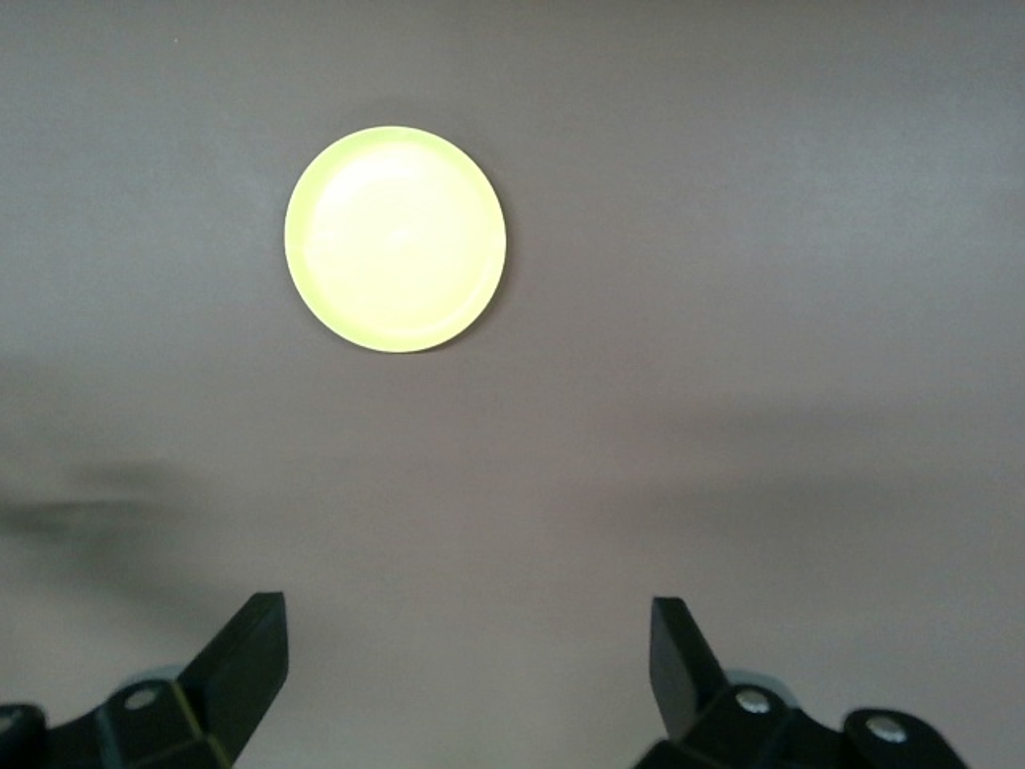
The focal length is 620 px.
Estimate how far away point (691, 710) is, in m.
0.117
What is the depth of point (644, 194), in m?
0.526
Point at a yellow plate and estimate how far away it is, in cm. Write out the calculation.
Position in the image: (393, 220)
Edges: (395, 127), (395, 351)
Size in pixels = 351 - 127 = 224 px
Actual size ≈ 18.4 cm
Depth = focal length · actual size / size in pixels = 620 · 18.4 / 224 = 50.9 cm
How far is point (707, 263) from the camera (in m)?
0.535
